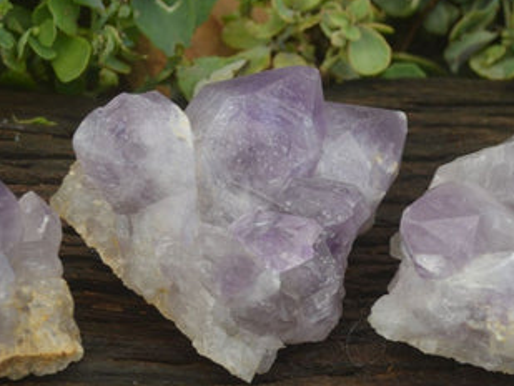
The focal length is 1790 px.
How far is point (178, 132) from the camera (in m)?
0.570
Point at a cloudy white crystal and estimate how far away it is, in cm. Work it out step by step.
Location: (235, 205)
Opposite edges: (59, 212), (381, 198)
Apparent size = √((381 - 59)² + (212 - 198)²) = 322 px
Real size ≈ 10.2 cm
Depth = focal length × real size / apparent size = 1790 × 10.2 / 322 = 56.7 cm
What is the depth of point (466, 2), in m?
0.702
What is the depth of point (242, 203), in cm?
56.7
